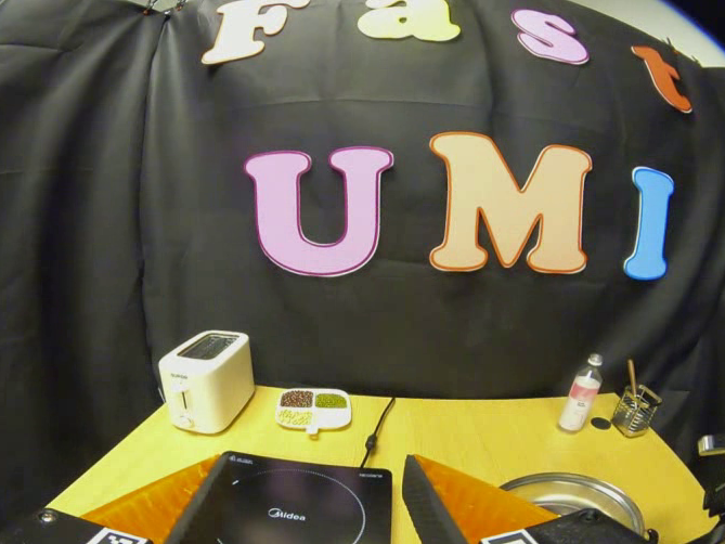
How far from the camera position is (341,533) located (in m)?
0.292

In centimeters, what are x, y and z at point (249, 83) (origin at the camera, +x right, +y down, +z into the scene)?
(-24.7, -52.2, 68.5)

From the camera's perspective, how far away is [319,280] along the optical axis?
709mm

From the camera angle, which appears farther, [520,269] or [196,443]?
[520,269]

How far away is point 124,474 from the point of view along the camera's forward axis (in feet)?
1.161

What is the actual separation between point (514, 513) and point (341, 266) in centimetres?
63.0

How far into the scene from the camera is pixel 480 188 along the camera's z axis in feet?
2.114

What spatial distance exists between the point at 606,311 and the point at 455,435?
482 mm

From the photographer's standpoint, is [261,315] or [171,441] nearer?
[171,441]

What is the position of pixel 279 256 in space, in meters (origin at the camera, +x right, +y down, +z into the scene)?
(-0.173, -0.039, 0.707)

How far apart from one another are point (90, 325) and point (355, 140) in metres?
0.748

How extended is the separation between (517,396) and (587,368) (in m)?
0.207

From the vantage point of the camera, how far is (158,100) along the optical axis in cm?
70.4

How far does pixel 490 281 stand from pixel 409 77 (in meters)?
0.524

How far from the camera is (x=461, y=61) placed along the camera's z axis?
627 mm

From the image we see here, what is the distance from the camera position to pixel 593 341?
0.689 m

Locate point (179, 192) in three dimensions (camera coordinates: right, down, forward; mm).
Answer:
(-421, -226, 715)

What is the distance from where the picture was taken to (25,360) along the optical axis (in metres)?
0.413

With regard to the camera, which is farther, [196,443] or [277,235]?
[277,235]

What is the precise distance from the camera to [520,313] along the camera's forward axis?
0.687 meters

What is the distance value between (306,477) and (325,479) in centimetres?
2.8
